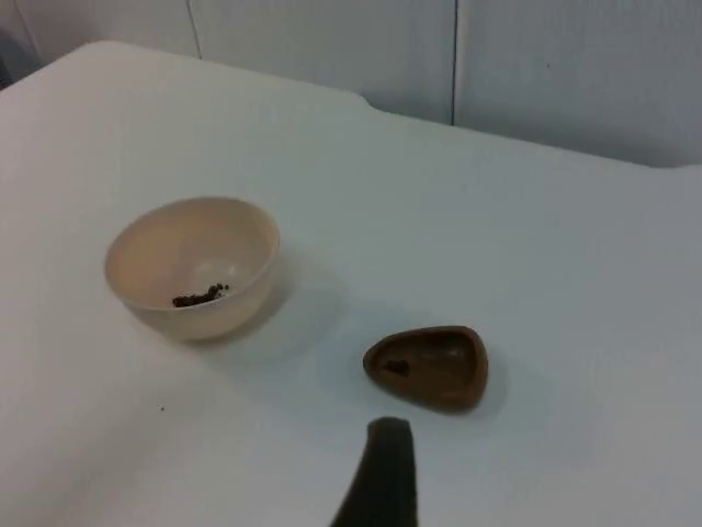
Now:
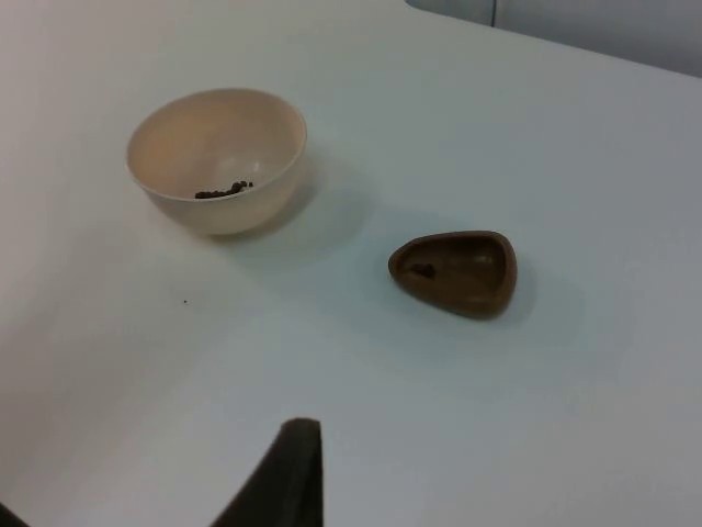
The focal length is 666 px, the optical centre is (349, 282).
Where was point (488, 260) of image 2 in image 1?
[460, 354]
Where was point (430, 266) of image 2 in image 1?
[404, 362]
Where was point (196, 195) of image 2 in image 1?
[173, 302]
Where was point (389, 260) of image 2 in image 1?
[364, 358]
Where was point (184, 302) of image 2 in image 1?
[162, 410]
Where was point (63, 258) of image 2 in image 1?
[40, 371]
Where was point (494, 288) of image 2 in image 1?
[466, 382]
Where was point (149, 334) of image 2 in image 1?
[127, 445]
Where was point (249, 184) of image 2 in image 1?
[225, 287]
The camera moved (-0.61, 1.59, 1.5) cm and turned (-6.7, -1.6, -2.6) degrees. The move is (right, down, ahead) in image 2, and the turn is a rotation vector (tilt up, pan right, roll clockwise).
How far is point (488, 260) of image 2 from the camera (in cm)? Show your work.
Match in image 1: (460, 354)
Lens distortion: small
With the camera's turn undone = (460, 354) rotated by (6.7, 1.6, 2.6) degrees = (477, 281)
Shift in y = 281 − 260 = 21 px
Pixels from centre = 281 − 282 = -1 px
Depth = (focal length × move down − pixels from centre × move ahead) / shift = (666 × 1.59 − (-1) × 1.5) / 21 = (1058.94 − (-1.5)) / 21 = 1060.44 / 21 = 50.5 cm
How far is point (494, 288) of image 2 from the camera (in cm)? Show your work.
Match in image 1: (466, 382)
Lens distortion: small
With the camera's turn undone = (466, 382) rotated by (6.7, 1.6, 2.6) degrees = (481, 309)
Shift in y = 309 − 288 = 21 px
Pixels from centre = 309 − 282 = 27 px
Depth = (focal length × move down − pixels from centre × move ahead) / shift = (666 × 1.59 − 27 × 1.5) / 21 = (1058.94 − 40.5) / 21 = 1018.44 / 21 = 48.5 cm
